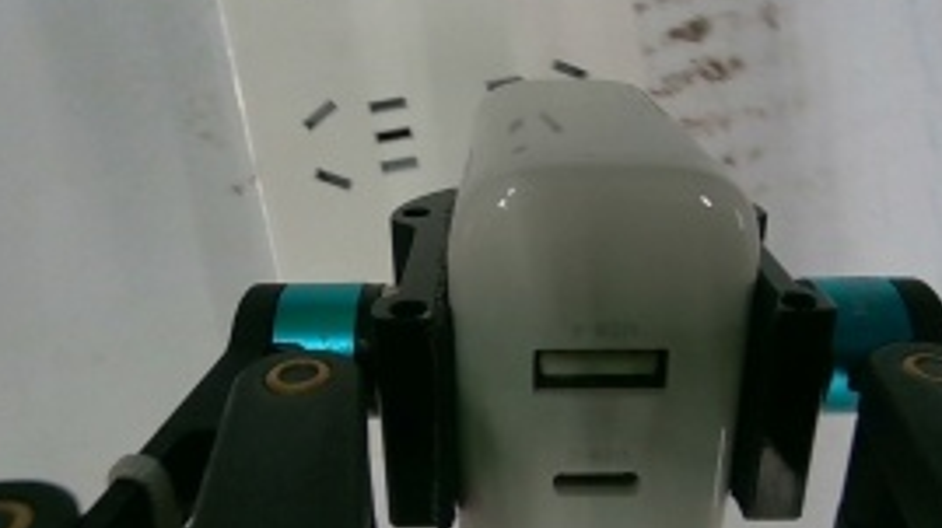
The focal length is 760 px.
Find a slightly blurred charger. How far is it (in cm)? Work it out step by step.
Location: (604, 344)
Edges: (456, 337), (744, 337)
Size in pixels = 744 − 456 = 288 px
True size ≈ 3.2 cm
Distance from the camera = focal length × true size / size in pixels = 760 × 3.2 / 288 = 8.4 cm
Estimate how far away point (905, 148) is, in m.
0.201
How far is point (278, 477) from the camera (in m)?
0.061
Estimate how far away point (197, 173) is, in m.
0.187
